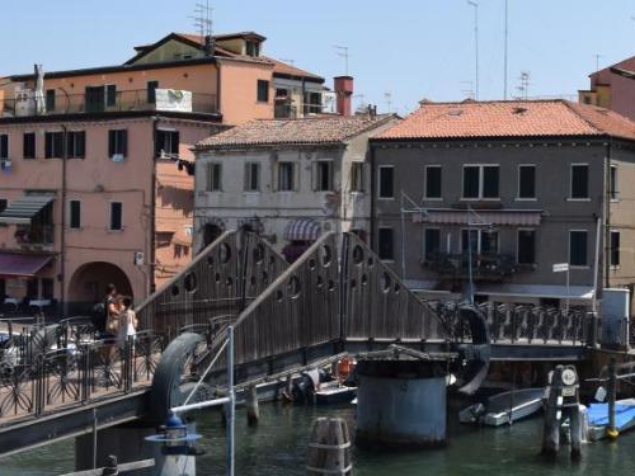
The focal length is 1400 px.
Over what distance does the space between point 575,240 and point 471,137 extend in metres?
5.66

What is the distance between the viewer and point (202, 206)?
59.9 metres

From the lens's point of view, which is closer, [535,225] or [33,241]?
[535,225]

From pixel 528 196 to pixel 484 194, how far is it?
184 centimetres

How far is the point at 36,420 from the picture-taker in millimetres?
26467

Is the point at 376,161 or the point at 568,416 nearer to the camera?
the point at 568,416

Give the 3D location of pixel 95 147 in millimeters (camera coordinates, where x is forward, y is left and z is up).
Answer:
(62325, 9758, 3984)

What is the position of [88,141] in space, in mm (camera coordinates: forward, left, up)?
(62786, 10165, 4295)

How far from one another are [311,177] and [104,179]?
11.1 meters

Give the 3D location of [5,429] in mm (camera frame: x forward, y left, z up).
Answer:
(25708, 5641, -3479)

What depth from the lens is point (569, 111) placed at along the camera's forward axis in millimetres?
52615

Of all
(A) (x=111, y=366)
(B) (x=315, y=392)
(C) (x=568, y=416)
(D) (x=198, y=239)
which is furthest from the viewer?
(D) (x=198, y=239)

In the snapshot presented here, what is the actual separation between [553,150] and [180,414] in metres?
24.6

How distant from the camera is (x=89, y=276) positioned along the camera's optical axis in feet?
212

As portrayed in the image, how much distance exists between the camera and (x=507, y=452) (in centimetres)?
3905

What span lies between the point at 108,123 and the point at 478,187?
18.2 meters

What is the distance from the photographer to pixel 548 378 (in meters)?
47.0

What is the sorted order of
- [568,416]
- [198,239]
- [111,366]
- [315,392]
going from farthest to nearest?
1. [198,239]
2. [315,392]
3. [568,416]
4. [111,366]

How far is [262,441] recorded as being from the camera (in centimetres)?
4099

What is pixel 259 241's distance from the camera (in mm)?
39631

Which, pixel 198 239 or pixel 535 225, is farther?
pixel 198 239

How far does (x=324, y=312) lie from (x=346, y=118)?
2080cm

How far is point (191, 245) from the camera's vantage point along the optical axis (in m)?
61.3
